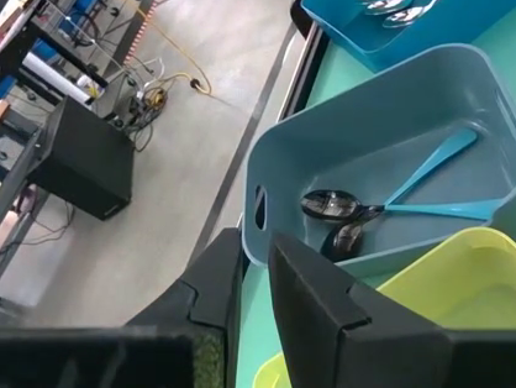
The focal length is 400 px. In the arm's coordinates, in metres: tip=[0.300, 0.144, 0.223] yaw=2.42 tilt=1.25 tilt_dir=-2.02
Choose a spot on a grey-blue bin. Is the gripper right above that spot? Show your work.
Grey-blue bin: at (382, 135)
Where the gripper would land: below the image
Gap right in the image ≈ 0.018 m
Gap up in the image ≈ 0.223 m
Image right, in the arm's axes = (cos(yaw), sin(yaw)) = (cos(2.42), sin(2.42)) = (-0.751, 0.661)
Image up, in the arm's axes = (-sin(yaw), cos(yaw)) = (-0.661, -0.751)
Move = gap right * image right + gap up * image up = 0.018 * (-0.751, 0.661) + 0.223 * (-0.661, -0.751) = (-0.161, -0.156) m
Goal = tip + move = (0.300, 0.144) + (-0.161, -0.156) = (0.139, -0.012) m
Distance to move = sqrt((-0.161)^2 + (-0.156)^2) = 0.224 m
Lined up (within 0.02 m)? 0.224 >= 0.02, so no
